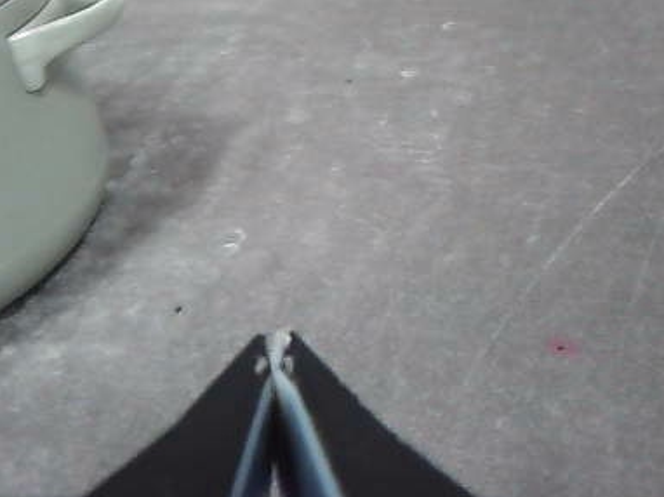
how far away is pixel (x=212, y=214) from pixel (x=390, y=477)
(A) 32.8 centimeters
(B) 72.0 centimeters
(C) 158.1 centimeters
(A) 32.8 centimeters

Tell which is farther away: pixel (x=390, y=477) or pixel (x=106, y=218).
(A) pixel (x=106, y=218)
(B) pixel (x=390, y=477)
(A) pixel (x=106, y=218)

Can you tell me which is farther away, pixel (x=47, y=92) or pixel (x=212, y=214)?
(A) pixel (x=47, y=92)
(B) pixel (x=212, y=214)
(B) pixel (x=212, y=214)

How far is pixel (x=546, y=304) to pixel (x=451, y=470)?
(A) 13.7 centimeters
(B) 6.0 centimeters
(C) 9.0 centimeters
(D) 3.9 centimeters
(C) 9.0 centimeters

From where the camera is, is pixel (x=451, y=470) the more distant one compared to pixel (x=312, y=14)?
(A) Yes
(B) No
(B) No

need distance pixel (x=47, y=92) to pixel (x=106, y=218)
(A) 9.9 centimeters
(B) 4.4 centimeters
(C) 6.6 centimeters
(A) 9.9 centimeters

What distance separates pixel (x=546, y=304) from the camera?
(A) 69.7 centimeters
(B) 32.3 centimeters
(B) 32.3 centimeters

